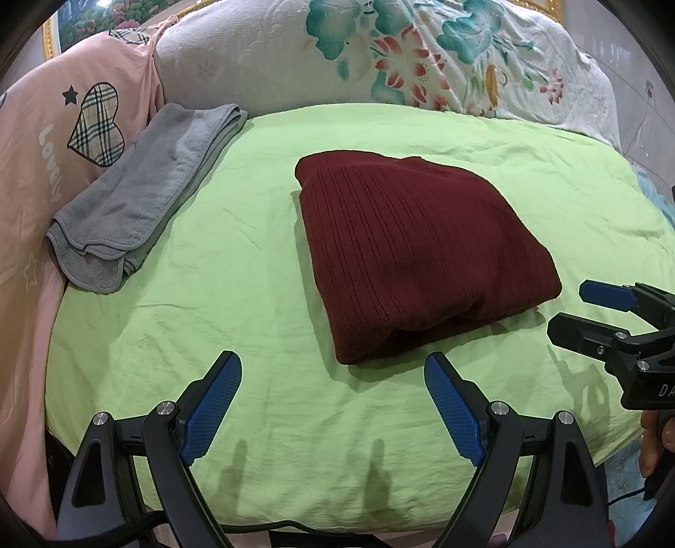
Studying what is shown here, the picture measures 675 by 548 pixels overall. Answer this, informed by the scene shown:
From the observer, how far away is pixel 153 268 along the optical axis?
29.7 centimetres

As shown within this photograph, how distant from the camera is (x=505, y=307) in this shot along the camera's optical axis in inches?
7.45

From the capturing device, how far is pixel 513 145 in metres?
0.394

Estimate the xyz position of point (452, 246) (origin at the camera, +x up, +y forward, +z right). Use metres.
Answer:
(0.030, 0.186, 0.092)

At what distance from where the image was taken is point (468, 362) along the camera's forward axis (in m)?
0.191

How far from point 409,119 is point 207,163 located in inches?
16.53

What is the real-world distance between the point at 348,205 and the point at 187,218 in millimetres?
269

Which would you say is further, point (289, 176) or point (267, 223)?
point (289, 176)

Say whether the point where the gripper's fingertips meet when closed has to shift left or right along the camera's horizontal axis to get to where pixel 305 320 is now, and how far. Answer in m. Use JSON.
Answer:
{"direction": "left", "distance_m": 0.024}

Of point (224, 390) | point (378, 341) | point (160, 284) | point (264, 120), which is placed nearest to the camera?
point (224, 390)

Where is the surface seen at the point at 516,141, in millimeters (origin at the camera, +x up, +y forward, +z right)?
(312, 400, 395)

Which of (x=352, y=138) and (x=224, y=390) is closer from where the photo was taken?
(x=224, y=390)

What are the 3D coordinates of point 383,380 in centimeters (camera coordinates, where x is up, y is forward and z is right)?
(-7.2, 19.1, 3.9)

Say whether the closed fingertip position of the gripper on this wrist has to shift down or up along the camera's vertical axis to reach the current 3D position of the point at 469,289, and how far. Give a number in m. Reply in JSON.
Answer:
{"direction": "up", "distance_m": 0.033}

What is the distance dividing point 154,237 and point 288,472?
0.352 m

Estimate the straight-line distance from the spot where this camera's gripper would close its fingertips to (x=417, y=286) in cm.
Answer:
7.9

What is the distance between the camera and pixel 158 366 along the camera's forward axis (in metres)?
0.208

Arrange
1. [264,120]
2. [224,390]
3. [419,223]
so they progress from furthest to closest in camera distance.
[264,120] > [419,223] > [224,390]

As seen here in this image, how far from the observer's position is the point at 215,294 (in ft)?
0.845

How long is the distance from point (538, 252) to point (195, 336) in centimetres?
34.3

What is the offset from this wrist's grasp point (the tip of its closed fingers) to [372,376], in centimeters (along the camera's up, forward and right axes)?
(-3.5, 6.3, 3.1)

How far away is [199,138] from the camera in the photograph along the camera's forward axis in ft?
1.338

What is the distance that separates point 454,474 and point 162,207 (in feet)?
1.555

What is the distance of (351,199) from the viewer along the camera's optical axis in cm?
22.6

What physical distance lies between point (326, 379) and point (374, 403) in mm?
42

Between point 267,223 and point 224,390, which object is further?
point 267,223

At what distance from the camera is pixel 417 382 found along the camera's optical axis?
0.613 feet
